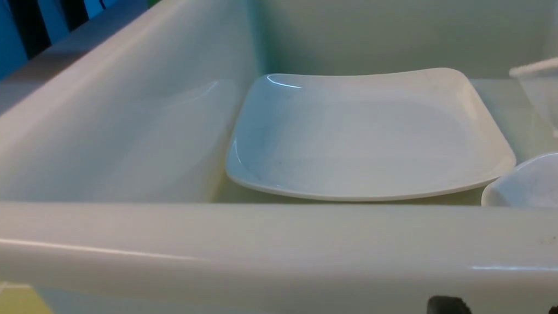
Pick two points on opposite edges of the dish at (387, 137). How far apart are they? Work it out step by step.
Real size ≈ 24.0 cm
Opposite edges: (231, 141), (500, 131)
Size in pixels = √((500 - 231)² + (141 - 131)²) = 269 px
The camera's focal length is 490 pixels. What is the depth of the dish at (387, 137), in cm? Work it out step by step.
Distance = focal length · real size / size in pixels = 490 · 24.0 / 269 = 43.7 cm
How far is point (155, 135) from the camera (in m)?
0.295
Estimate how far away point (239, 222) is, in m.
0.138
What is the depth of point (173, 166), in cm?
31.7
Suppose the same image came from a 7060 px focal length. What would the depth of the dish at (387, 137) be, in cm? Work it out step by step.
Distance = focal length · real size / size in pixels = 7060 · 24.0 / 269 = 629.9 cm
